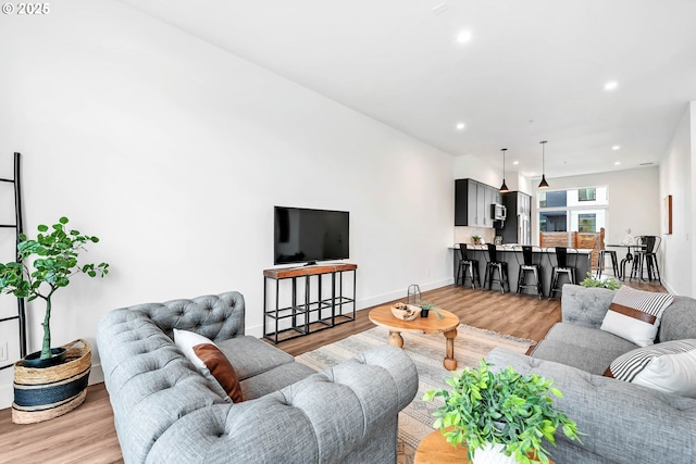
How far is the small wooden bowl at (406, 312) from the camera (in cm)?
296.3
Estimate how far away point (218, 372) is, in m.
1.32
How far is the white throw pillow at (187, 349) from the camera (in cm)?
145.6
